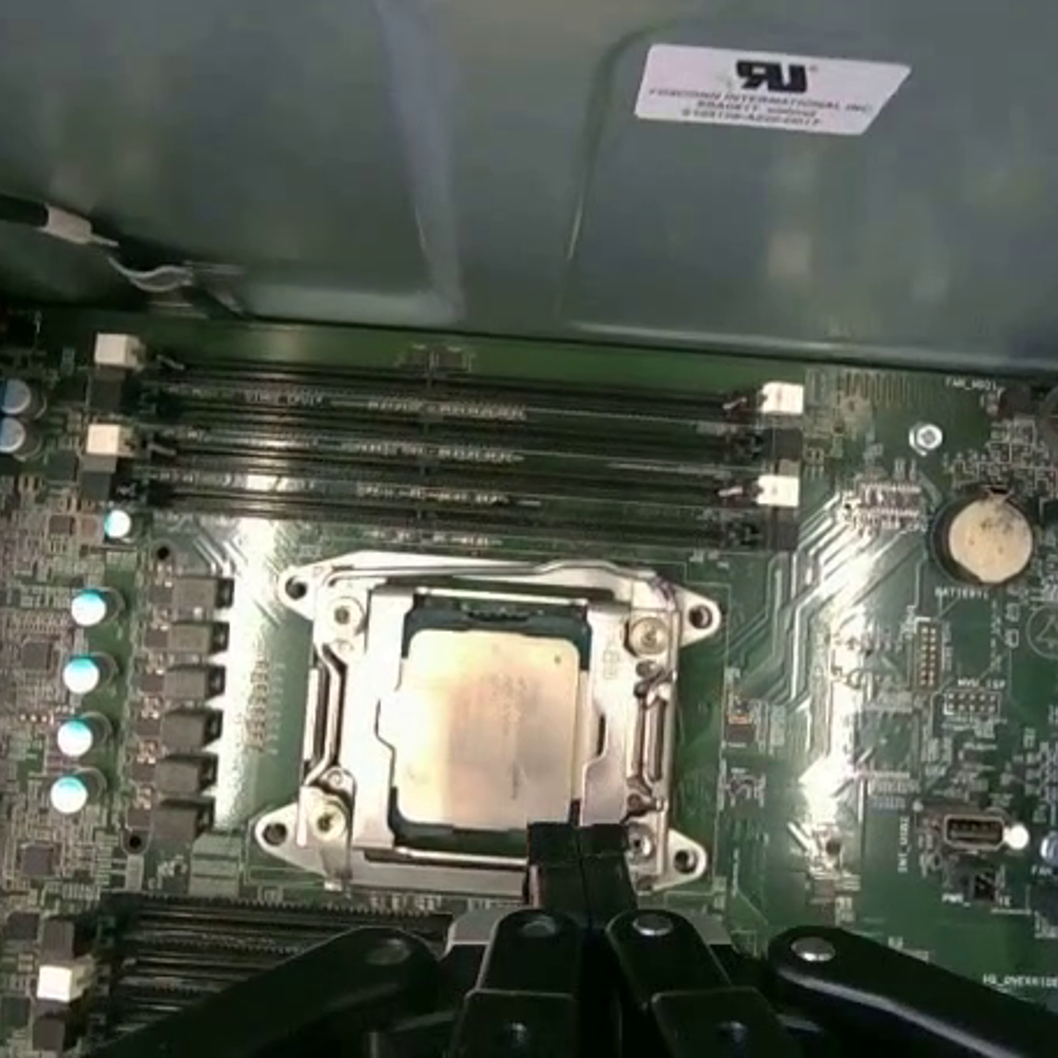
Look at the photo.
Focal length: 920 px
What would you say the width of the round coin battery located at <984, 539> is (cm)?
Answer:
Roughly 2.2 cm
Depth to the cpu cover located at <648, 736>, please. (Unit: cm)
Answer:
Roughly 20.6 cm
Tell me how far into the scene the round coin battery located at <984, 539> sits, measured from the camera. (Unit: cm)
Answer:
Roughly 21.2 cm
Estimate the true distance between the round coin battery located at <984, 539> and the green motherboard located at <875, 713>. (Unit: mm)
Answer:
Roughly 48 mm
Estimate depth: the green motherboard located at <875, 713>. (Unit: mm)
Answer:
Roughly 214 mm
